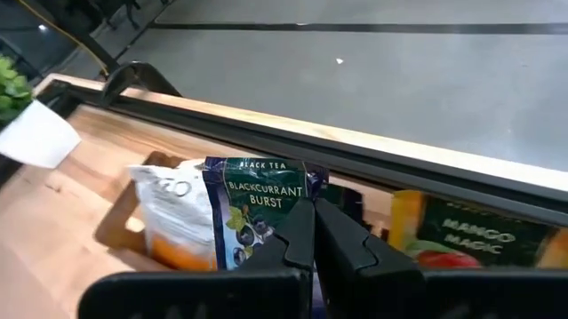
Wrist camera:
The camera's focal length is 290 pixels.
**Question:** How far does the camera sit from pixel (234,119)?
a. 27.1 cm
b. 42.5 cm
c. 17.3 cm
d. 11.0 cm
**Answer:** a

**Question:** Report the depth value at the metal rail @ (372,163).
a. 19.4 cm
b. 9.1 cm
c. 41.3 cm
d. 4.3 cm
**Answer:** a

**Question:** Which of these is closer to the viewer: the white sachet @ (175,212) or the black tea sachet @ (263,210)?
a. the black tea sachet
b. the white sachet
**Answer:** a

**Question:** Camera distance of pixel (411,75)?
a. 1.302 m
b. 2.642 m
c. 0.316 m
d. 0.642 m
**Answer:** a

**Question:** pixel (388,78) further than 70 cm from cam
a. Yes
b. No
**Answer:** a

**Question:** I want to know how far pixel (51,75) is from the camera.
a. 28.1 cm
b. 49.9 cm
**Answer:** b

